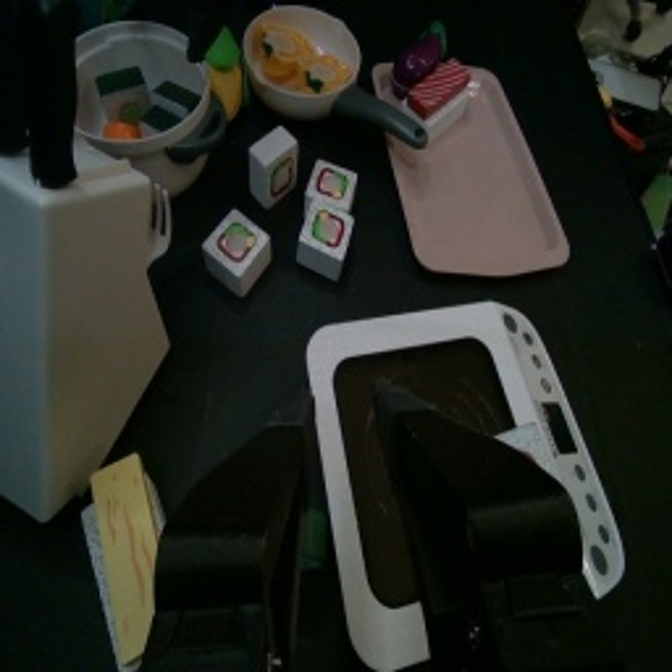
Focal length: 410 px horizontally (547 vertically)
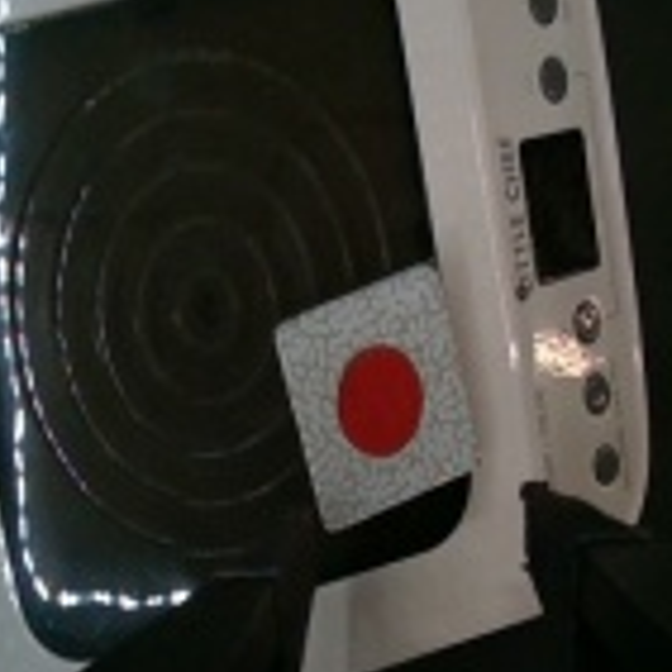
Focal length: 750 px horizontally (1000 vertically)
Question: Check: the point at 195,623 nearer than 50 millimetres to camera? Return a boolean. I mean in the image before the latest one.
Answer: False

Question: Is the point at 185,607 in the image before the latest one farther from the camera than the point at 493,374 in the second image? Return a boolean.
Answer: False

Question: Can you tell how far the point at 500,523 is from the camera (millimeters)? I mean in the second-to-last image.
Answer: ~72 millimetres.

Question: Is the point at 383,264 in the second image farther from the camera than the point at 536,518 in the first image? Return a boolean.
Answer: True

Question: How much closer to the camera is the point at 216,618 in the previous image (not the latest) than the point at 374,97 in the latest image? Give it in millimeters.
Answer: 120 millimetres.

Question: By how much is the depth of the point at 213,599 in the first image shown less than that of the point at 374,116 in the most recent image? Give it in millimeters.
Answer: 120 millimetres.

